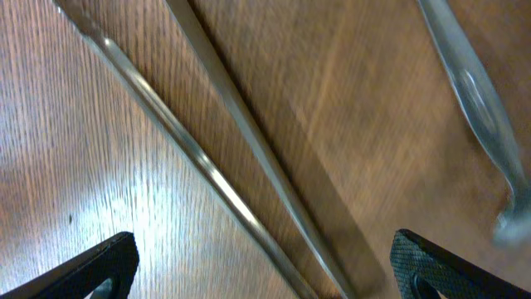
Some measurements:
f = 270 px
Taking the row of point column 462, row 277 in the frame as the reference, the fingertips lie above it.
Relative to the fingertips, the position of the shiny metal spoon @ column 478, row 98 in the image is higher.
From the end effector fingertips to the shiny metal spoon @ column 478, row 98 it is 0.093 meters.
